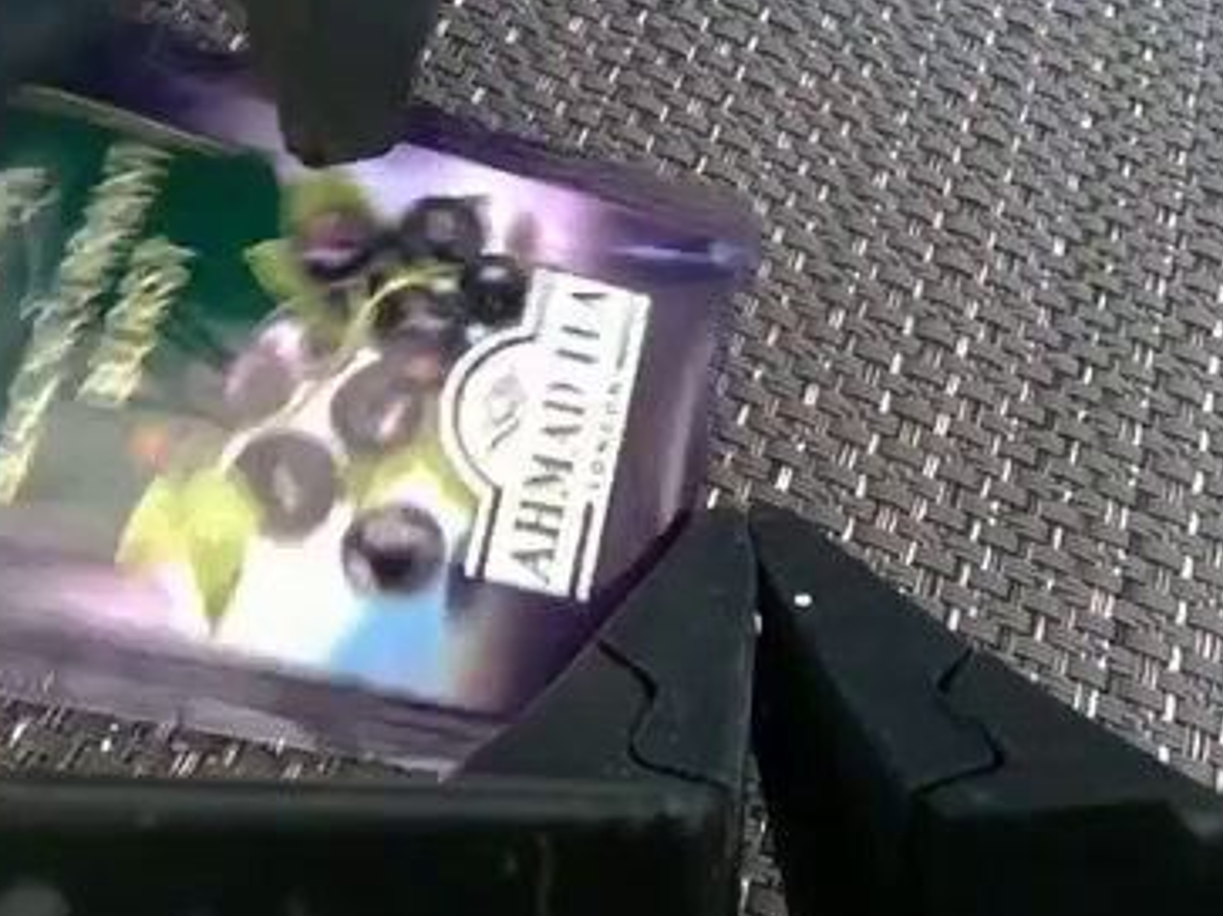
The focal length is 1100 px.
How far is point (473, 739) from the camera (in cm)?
9.2
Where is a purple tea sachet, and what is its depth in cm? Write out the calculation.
Position in the image: (267, 483)
Endpoints: (184, 721), (343, 167)
Size in the image = sqrt((343 - 184)**2 + (721 - 167)**2) = 576 px
Real size ~ 5.3 cm
Distance from the camera = focal length * real size / size in the image = 1100 * 5.3 / 576 = 10.1 cm
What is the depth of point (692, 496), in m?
0.104
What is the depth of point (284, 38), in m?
0.089
